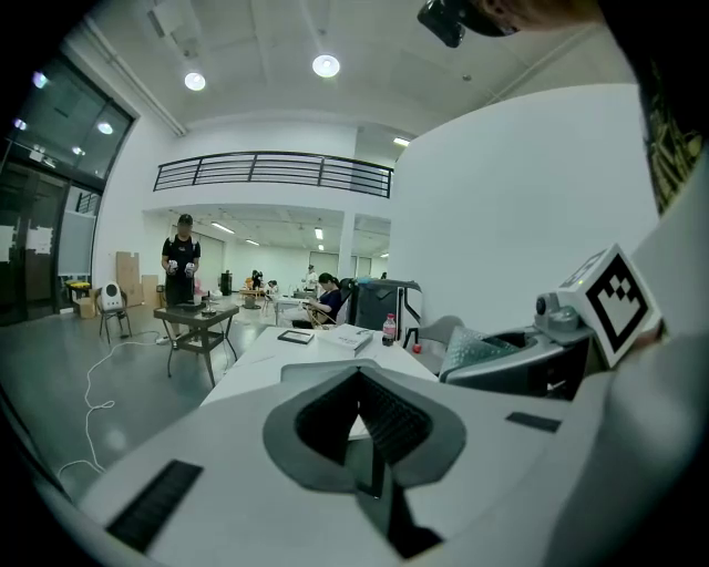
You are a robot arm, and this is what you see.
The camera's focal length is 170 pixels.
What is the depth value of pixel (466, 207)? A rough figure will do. 1.4 m
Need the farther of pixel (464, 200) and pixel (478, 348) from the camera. pixel (464, 200)
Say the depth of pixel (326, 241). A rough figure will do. 5.4 m
